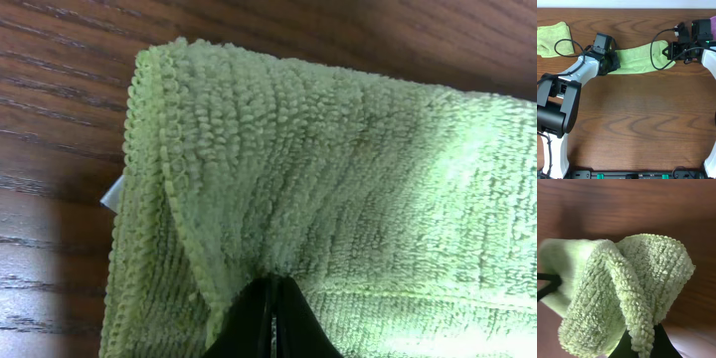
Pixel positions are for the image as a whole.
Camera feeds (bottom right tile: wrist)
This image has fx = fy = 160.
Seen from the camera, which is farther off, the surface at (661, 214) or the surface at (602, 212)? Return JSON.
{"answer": "surface at (602, 212)"}
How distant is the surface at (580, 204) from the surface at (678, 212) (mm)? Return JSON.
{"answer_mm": 169}
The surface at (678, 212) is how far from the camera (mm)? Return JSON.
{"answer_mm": 170}
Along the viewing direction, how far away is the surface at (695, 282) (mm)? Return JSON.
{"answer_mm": 154}
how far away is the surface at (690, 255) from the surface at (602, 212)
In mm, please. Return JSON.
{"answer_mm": 143}
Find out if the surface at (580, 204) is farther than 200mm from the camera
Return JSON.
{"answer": true}
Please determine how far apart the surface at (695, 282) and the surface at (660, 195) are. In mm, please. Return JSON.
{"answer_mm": 107}
